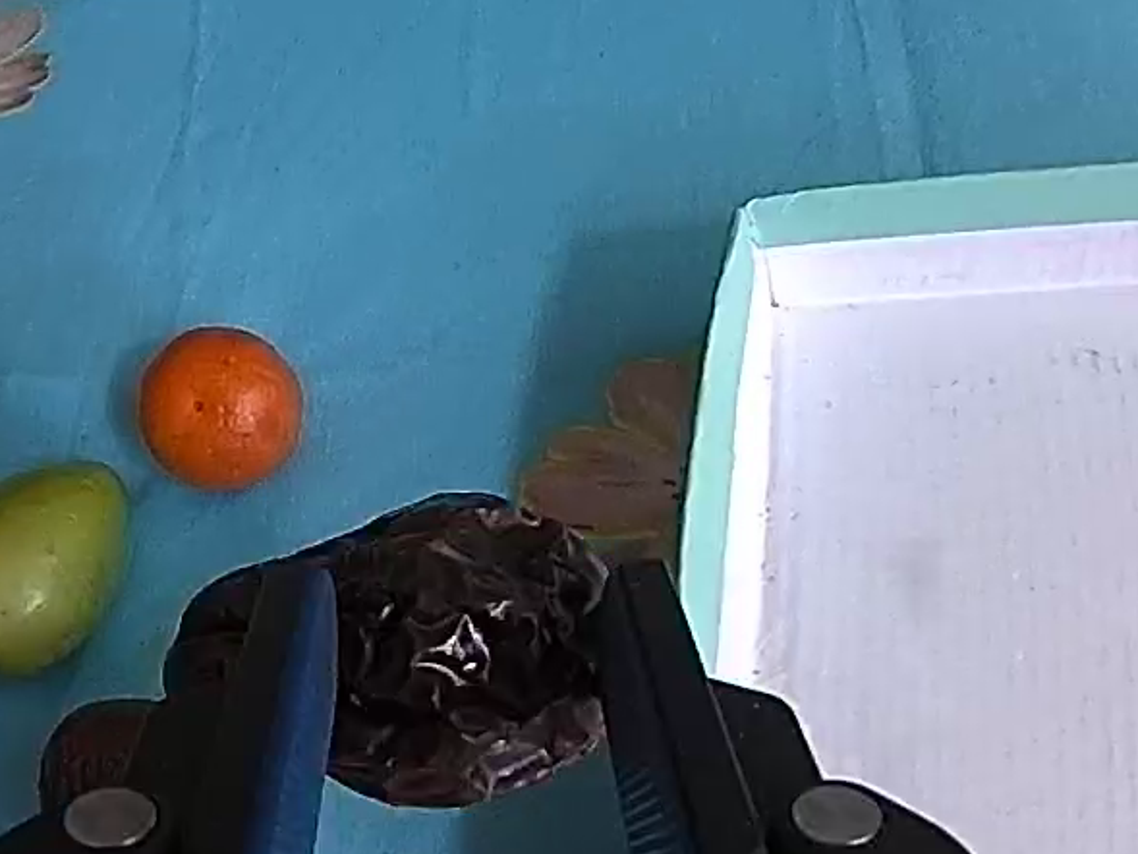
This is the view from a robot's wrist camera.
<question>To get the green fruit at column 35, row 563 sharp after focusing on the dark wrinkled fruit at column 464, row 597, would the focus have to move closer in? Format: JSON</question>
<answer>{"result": "no"}</answer>
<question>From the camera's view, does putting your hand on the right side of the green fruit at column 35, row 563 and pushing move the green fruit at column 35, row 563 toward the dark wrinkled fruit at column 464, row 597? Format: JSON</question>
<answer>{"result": "no"}</answer>
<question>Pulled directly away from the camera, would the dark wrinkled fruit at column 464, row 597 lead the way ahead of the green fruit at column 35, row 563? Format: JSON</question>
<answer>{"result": "no"}</answer>
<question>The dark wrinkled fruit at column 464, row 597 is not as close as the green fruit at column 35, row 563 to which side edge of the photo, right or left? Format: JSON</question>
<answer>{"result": "left"}</answer>
